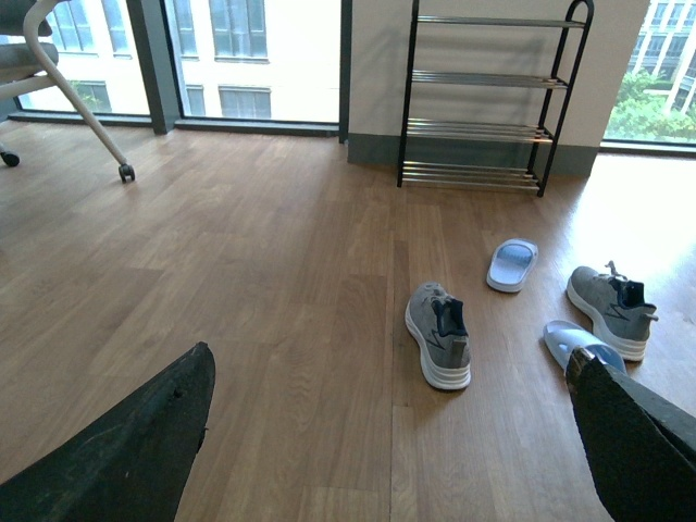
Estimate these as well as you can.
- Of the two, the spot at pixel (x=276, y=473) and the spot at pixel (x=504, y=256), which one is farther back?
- the spot at pixel (x=504, y=256)
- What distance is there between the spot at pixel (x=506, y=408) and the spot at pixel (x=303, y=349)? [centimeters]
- roughly 36.5 centimeters
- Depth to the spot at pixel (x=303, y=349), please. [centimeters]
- It's roughly 81.0 centimeters from the lens.
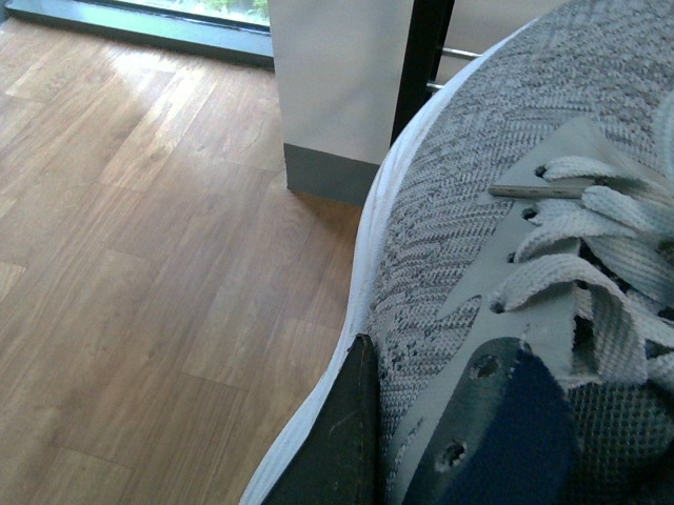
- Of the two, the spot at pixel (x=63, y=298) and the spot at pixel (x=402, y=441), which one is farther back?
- the spot at pixel (x=63, y=298)
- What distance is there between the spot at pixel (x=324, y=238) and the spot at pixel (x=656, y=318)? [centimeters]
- roughly 67.3 centimeters
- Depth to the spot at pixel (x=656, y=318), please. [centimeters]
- It's roughly 7.4 centimeters from the lens.
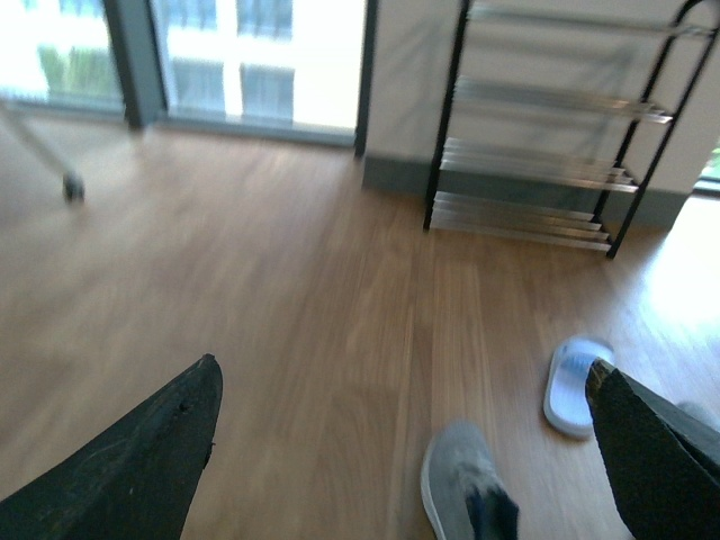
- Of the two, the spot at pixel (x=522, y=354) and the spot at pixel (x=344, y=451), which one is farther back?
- the spot at pixel (x=522, y=354)
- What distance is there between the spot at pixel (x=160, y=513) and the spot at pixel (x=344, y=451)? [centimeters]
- roughly 57.3 centimeters
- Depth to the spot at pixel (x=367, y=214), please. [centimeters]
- It's roughly 113.9 centimeters from the lens.
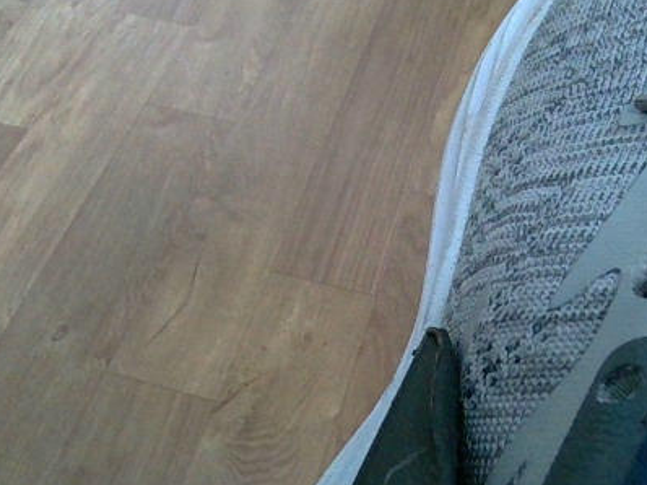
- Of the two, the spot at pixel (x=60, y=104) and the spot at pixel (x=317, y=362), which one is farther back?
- the spot at pixel (x=60, y=104)
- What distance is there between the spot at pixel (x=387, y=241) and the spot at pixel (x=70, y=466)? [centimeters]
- roughly 34.2 centimeters
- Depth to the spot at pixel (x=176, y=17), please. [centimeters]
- It's roughly 83.5 centimeters from the lens.
